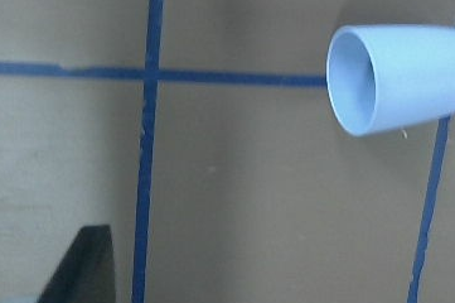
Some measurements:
lateral and vertical gripper move to the cup at <393, 77> = right by 0.082 meters, up by 0.003 meters
